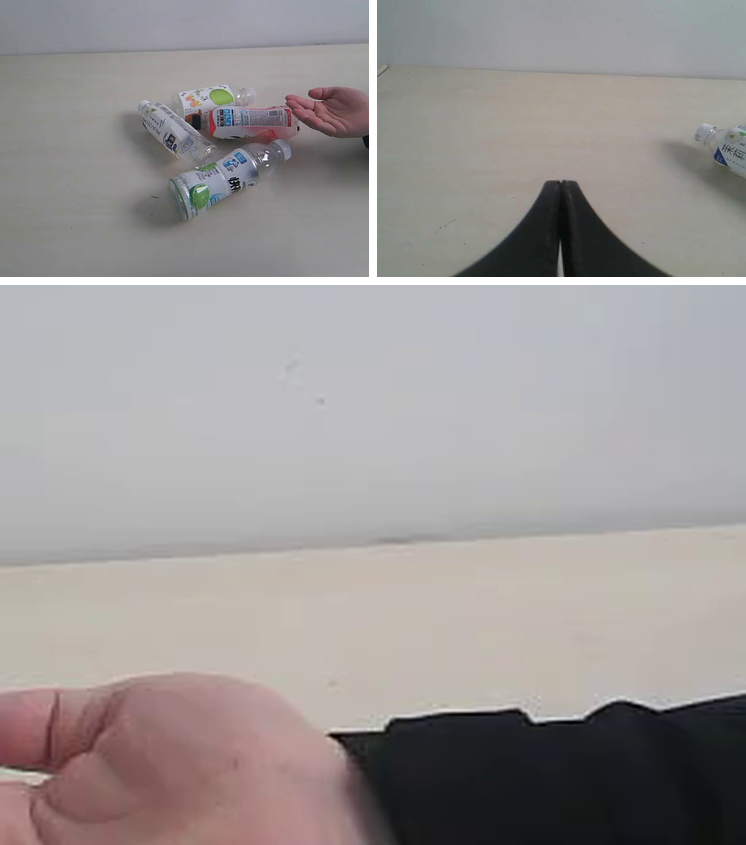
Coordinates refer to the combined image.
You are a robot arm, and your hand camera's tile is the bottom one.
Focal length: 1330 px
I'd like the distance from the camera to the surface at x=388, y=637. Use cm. Roughly 61 centimeters.
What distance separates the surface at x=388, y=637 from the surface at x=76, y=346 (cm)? Around 22 centimeters, point to point.
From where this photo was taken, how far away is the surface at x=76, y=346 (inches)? Depth: 26 inches.
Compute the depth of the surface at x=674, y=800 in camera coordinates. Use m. That's 0.28 meters.
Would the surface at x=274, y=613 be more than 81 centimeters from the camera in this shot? No
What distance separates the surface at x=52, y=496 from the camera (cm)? Estimated at 70 centimeters.
